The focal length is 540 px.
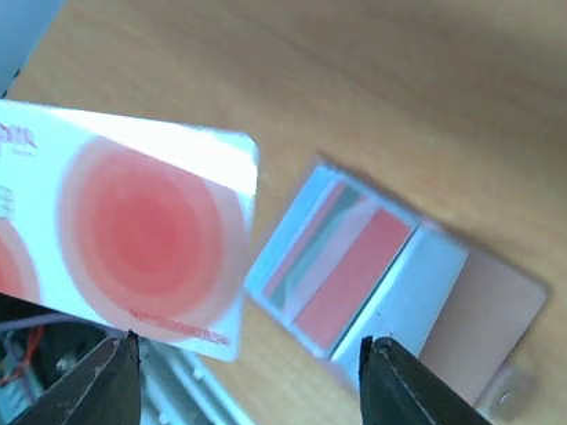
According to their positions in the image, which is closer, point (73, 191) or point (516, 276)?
point (73, 191)

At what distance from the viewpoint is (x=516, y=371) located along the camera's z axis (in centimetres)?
27.5

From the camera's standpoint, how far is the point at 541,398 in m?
0.268

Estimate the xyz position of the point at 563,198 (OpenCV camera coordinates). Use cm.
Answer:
(14.0, -0.8, 28.2)

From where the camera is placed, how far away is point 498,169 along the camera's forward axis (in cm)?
30.0

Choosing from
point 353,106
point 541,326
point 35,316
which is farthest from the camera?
point 35,316

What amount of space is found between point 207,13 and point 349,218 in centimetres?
23.7

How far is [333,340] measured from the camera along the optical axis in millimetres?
312

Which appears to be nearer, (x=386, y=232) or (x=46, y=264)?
(x=46, y=264)

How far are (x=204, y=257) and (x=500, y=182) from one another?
22.1 cm

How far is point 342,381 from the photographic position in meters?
0.317

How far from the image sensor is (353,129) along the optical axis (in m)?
0.351

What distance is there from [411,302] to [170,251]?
7.67 inches

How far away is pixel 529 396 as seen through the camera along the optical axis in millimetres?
270

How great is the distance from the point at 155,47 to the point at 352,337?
311 mm

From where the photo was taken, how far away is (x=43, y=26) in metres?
0.644

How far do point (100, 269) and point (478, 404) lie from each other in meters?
0.218

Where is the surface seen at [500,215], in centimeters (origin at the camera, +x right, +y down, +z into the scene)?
(11.4, 0.1, 29.5)

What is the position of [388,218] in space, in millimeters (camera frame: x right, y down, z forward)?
(58, 3, 311)

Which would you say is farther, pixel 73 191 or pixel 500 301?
pixel 500 301

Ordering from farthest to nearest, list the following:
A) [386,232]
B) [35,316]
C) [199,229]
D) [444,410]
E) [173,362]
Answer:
[35,316] > [173,362] > [386,232] > [199,229] > [444,410]

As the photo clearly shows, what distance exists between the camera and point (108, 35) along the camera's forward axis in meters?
0.512
